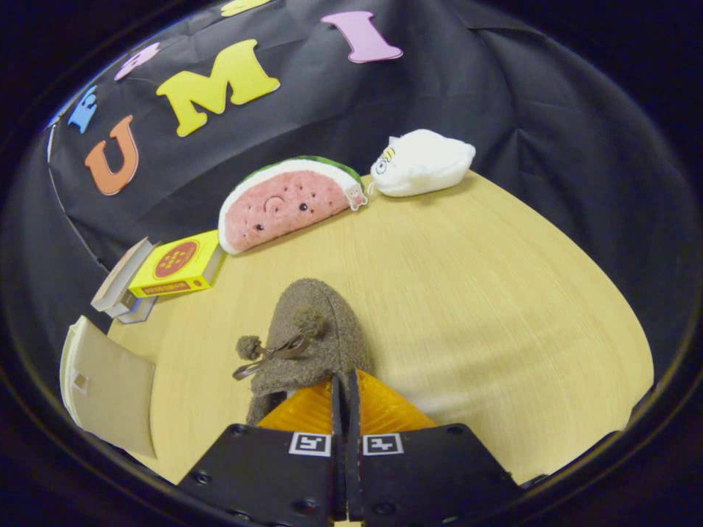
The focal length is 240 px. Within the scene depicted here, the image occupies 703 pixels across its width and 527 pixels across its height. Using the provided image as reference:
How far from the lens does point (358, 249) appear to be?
34.1 cm

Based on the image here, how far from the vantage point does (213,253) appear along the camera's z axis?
433mm

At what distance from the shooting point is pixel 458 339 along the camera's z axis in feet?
0.64

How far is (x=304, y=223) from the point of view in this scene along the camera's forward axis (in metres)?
0.42

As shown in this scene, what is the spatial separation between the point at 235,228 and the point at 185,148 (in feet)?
1.54

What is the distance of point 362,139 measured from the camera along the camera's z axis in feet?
1.98

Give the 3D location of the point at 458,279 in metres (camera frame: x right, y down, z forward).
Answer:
(0.120, 0.021, 0.245)

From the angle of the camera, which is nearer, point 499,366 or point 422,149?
point 499,366

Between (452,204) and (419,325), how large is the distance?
0.25 meters

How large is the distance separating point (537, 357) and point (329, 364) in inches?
7.30

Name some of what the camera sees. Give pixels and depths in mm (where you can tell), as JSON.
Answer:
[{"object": "white plush", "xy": [420, 163], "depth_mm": 345}, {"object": "yellow box", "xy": [179, 264], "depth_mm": 415}, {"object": "worktop", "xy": [501, 293], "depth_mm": 211}, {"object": "watermelon-slice plush", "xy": [282, 205], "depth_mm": 389}, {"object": "beige panel", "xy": [110, 384]}, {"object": "fuzzy brown shoe", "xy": [319, 337]}]

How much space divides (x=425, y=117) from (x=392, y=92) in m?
0.14

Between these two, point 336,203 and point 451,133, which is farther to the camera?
point 451,133

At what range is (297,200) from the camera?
15.36 inches

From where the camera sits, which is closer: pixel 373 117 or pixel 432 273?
pixel 432 273

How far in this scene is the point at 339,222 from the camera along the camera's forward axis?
1.372ft

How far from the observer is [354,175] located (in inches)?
16.37

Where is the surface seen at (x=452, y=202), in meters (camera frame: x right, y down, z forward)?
(0.169, -0.119, 0.360)
